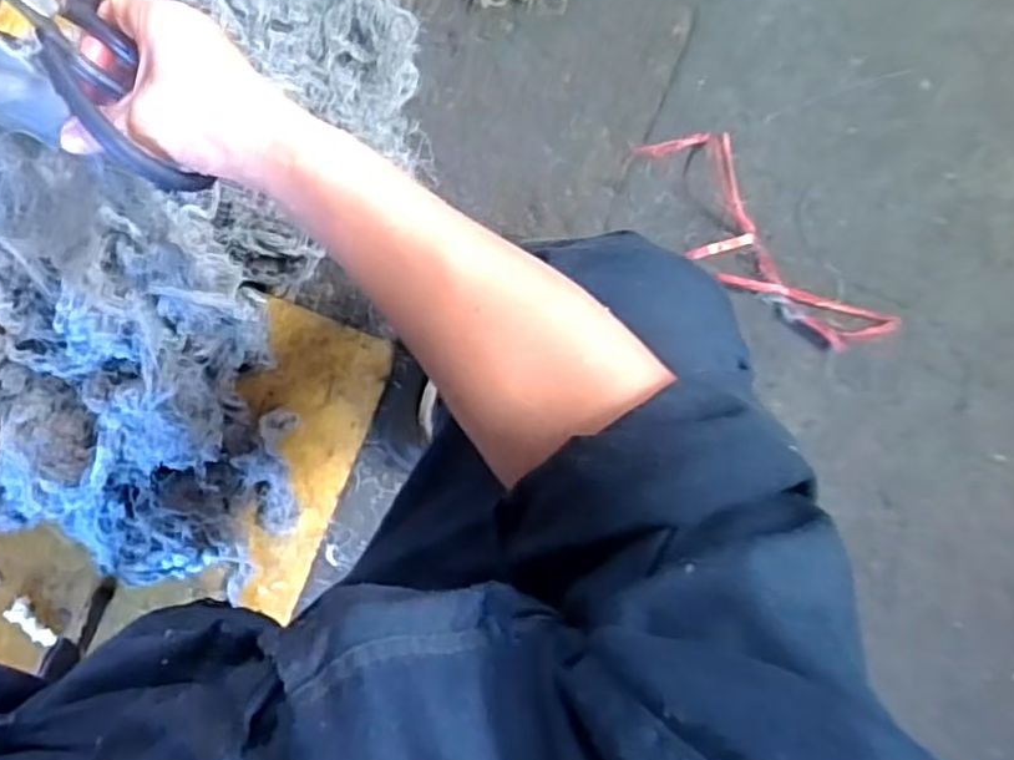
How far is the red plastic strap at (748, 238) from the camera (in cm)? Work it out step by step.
Edges: (659, 141), (848, 347)
Real size ≈ 31.1 cm
Size in pixels = √((848 − 659)² + (347 − 141)²) = 280 px
Focal length ≈ 780 px
Distance from the camera = focal length × real size ÷ size in pixels = 780 × 31.1 ÷ 280 = 86.6 cm
